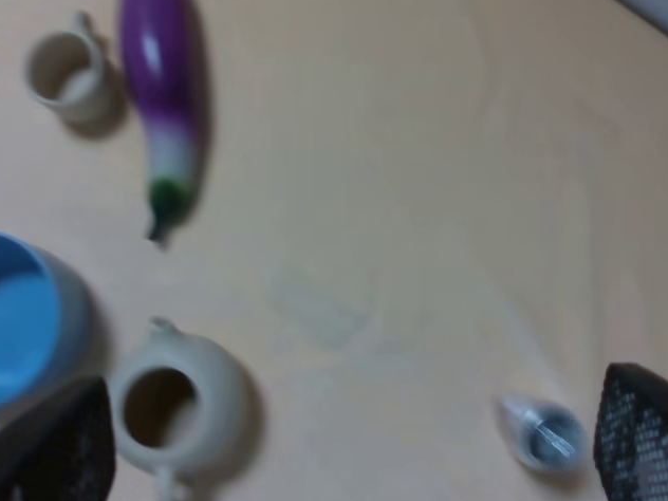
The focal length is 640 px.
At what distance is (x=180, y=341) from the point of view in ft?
1.286

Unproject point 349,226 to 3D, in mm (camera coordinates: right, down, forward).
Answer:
(11, -17, 447)

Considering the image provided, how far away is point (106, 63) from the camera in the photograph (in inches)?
18.03

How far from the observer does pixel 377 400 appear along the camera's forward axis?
1.414ft

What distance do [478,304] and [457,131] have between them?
0.122m

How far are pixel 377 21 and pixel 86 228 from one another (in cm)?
25.5

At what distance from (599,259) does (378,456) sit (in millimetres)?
197

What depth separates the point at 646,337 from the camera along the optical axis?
427 mm

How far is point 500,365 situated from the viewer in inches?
16.92

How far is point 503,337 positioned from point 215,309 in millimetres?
197

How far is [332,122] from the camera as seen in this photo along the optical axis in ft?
1.502

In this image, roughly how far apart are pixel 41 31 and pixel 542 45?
364mm

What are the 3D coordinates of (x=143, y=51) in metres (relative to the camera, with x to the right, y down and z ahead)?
(-0.125, -0.130, 0.425)

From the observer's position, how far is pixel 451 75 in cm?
45.8

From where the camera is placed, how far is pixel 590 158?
0.444 metres

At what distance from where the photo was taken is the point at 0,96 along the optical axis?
0.475 meters

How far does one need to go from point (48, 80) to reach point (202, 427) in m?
0.269

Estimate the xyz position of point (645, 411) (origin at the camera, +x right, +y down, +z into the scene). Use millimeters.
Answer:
(46, 24, 96)
